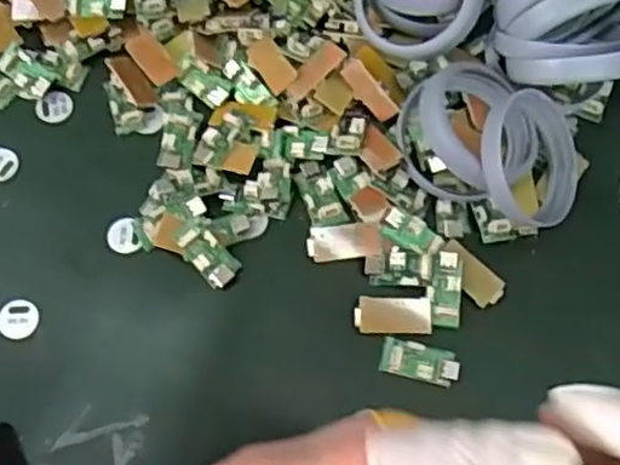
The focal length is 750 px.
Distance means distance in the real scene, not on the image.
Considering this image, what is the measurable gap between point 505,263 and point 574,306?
0.035 meters

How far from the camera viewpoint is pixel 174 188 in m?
0.345

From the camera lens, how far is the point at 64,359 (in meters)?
0.319

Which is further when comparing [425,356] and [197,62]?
[197,62]

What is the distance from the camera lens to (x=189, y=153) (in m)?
0.355

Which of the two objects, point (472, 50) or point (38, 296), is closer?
point (38, 296)

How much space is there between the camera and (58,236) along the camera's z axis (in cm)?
34.2

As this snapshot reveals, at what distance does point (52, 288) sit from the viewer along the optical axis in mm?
333

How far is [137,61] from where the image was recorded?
0.374 m

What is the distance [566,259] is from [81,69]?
9.87 inches

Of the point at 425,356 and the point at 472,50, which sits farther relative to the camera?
the point at 472,50

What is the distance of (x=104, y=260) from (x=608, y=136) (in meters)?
0.246

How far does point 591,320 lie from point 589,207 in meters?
0.055

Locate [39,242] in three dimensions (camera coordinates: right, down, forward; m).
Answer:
(-0.123, 0.005, 0.341)

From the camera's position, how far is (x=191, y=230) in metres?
0.330

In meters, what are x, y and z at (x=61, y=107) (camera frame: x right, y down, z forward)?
(-0.123, -0.062, 0.371)

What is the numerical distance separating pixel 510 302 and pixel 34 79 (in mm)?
251

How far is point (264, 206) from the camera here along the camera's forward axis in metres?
0.338

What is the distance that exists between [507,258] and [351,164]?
82 mm

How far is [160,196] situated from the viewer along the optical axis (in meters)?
0.343

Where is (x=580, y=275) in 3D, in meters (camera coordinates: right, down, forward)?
(0.121, 0.019, 0.338)
